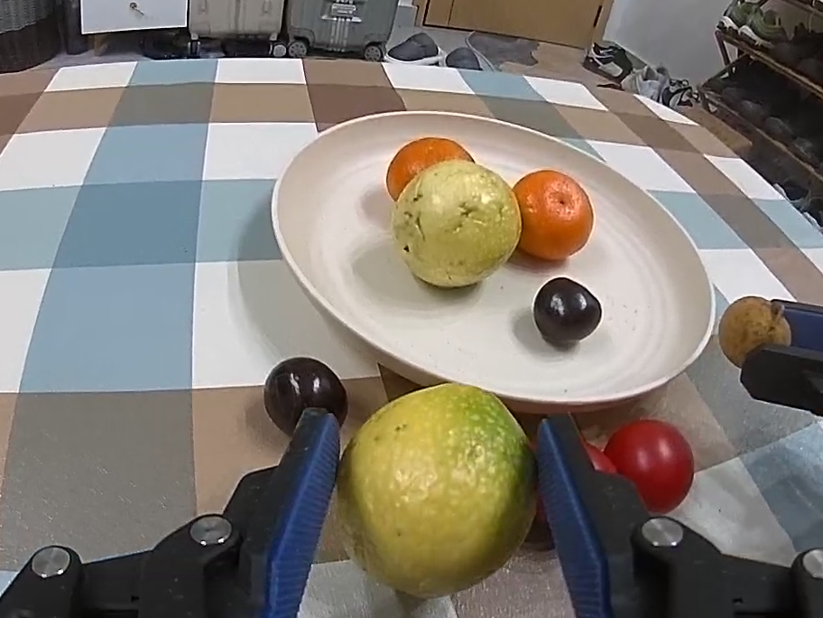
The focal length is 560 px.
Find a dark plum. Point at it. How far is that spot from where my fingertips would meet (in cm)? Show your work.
Where the fingertips would meet: at (437, 426), depth ~ 13.1 cm
Dark plum: at (299, 384), depth ~ 17.9 cm
Ahead = object depth - fingertip depth = 17.9 - 13.1 = 4.8 cm
Right of the fingertips ~ -4.6 cm
Down from the fingertips ~ 0.0 cm
Distance = sqrt(ahead**2 + right**2 + down**2) = sqrt(4.8**2 + (-4.6)**2 + 0.0**2) = 6.6 cm
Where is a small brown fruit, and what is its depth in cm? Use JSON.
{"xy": [750, 323], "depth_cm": 17.3}
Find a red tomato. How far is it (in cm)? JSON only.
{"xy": [650, 454], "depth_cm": 17.9}
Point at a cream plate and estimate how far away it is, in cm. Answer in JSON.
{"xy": [640, 262], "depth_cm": 28.9}
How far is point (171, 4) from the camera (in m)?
1.502
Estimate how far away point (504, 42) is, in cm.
238.4
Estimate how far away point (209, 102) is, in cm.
37.0
